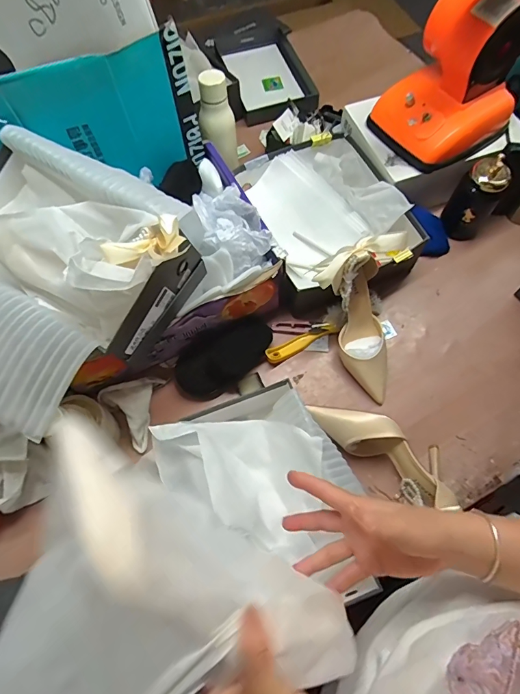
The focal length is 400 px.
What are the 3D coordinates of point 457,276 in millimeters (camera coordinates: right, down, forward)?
(380, -135, 763)

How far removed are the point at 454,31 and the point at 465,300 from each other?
0.430 meters

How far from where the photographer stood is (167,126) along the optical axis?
2.110 ft

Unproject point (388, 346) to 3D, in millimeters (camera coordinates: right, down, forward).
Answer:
(227, -1, 703)

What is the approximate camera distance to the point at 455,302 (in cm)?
74.1

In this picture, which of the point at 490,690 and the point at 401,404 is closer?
the point at 490,690

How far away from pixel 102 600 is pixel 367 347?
1.752 ft

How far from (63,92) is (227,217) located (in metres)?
0.272

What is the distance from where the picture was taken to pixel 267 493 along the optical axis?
0.583 metres

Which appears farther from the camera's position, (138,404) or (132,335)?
(138,404)

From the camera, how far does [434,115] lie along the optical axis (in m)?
0.666

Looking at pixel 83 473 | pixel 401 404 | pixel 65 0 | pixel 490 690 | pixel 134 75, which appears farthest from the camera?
pixel 401 404

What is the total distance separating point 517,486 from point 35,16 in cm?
104.5

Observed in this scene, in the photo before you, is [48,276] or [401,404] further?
[401,404]

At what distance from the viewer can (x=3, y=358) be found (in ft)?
1.610

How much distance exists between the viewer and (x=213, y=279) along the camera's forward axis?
24.54 inches

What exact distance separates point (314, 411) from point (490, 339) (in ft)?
1.204

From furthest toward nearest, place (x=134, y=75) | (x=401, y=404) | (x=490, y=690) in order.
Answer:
(x=401, y=404) → (x=134, y=75) → (x=490, y=690)

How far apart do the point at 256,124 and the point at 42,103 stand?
517mm

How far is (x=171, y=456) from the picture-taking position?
21.50 inches

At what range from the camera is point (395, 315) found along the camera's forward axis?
0.725 metres

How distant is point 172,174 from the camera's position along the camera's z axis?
696mm

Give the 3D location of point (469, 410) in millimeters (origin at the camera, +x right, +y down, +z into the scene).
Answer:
(348, 106, 660)
